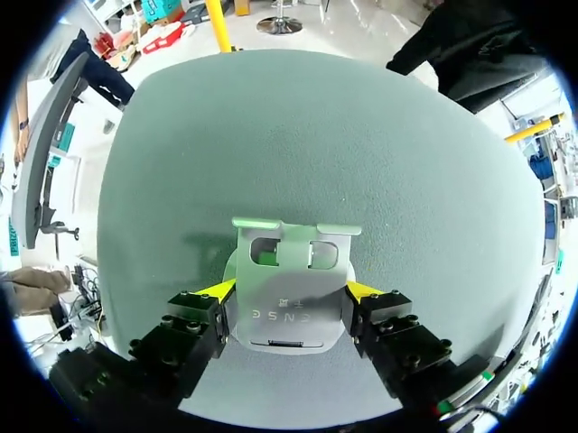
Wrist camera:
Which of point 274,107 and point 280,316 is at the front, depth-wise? point 280,316
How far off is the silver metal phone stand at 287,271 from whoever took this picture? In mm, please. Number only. 93
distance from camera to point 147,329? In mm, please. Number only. 116
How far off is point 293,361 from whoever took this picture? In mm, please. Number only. 123
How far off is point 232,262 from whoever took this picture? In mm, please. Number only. 110
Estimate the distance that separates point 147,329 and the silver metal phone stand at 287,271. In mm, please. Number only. 158
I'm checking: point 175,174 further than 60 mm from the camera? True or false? True.
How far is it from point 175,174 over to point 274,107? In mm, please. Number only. 94
